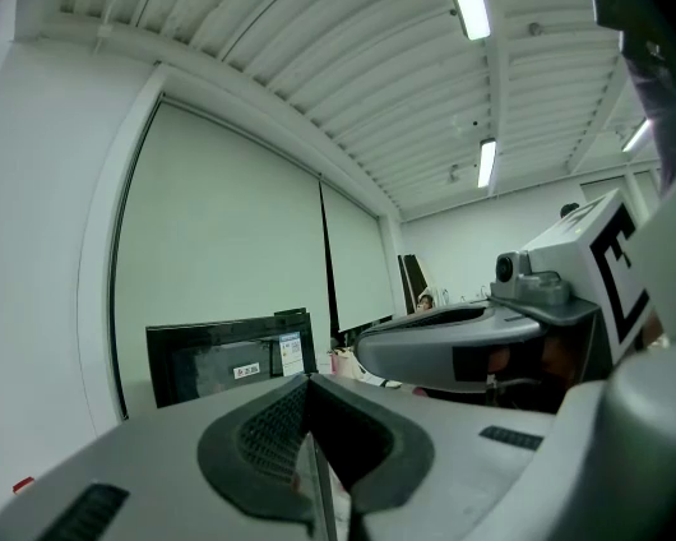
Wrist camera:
[request] Which is farther out, the spot at (352,152) or the spot at (198,166)?
[reply] the spot at (352,152)
[request] Which one is more in the foreground, the spot at (403,236) or the spot at (337,287)?
[reply] the spot at (337,287)
[request] The spot at (279,115) and the spot at (454,209): how much farther off is the second one?
[reply] 2.6 m
[request] How much is the distance from the spot at (403,236) to the spot at (454,209)?
[reply] 1.3 m
